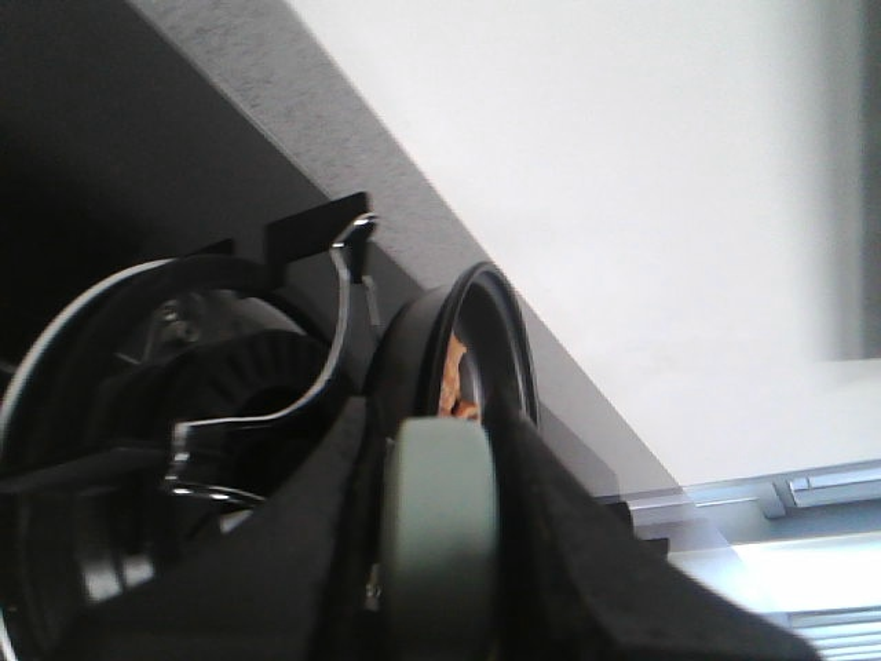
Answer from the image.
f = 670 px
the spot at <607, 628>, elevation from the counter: 7.0 inches
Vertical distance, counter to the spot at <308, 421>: 2.0 inches
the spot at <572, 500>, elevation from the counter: 6.7 inches
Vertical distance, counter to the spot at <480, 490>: 6.1 inches
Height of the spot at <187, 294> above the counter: 0.7 inches
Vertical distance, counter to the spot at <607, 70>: 5.9 inches
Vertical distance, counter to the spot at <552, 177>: 3.4 inches
